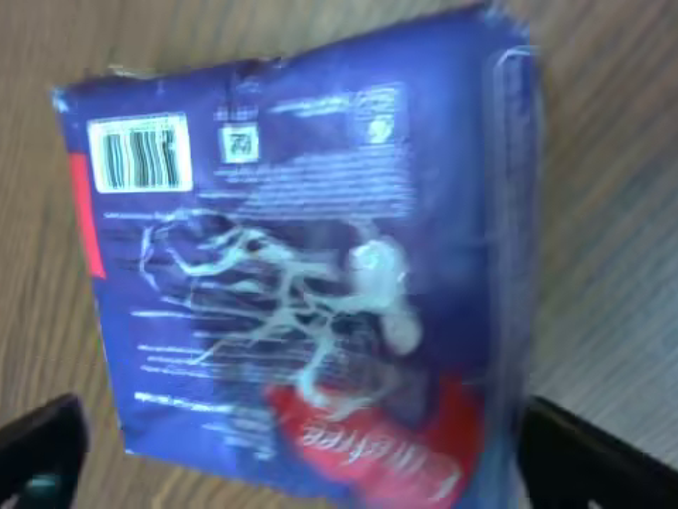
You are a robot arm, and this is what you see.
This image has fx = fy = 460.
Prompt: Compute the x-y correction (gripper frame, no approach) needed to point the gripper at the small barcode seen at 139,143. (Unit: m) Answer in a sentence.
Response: Shift 0.049 m left and 0.043 m up.

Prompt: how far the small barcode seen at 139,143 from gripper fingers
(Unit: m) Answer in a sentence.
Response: It's 0.095 m.

